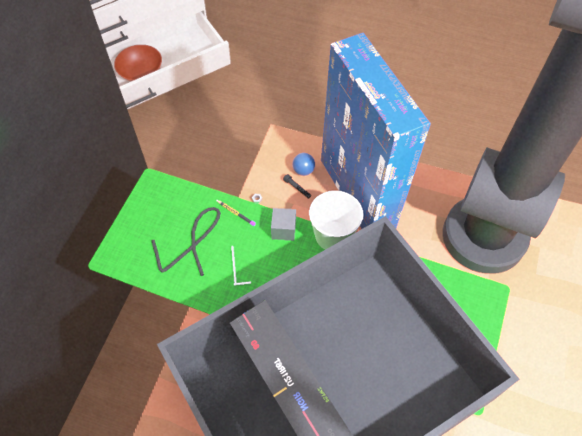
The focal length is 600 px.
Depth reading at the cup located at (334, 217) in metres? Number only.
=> 1.08
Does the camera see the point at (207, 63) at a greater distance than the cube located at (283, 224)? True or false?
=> true
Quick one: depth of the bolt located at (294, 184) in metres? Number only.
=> 1.12
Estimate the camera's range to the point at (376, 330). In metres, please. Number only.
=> 0.99
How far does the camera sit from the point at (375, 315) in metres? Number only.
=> 1.00
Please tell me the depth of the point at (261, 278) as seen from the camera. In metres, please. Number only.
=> 1.03
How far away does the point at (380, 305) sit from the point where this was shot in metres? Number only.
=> 1.01
